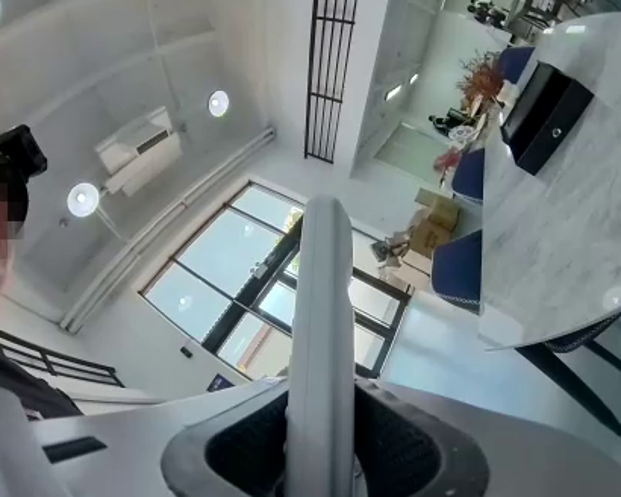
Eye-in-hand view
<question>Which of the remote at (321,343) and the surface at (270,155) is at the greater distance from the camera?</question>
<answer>The surface at (270,155)</answer>
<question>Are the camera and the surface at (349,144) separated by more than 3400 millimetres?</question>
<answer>Yes</answer>
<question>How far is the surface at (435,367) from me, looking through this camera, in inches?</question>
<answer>104.4 inches</answer>
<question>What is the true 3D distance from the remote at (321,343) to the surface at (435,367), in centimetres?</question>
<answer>348.2 centimetres</answer>
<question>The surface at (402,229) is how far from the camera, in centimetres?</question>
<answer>428.0 centimetres</answer>
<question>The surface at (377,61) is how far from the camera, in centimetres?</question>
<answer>331.5 centimetres</answer>
